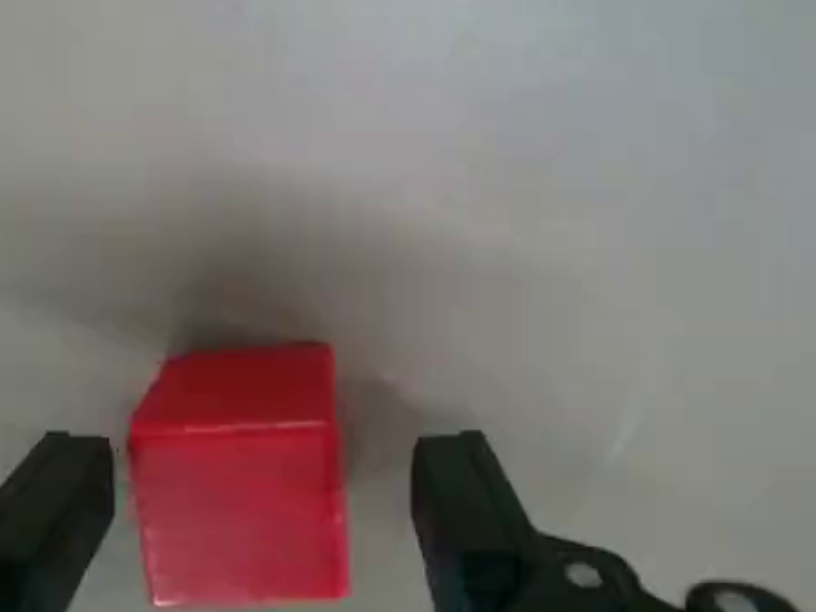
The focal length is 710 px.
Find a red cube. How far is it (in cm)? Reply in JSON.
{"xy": [235, 428], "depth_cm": 15.4}
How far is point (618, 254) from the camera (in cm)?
20.0
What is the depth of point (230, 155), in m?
0.20
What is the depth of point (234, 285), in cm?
20.2
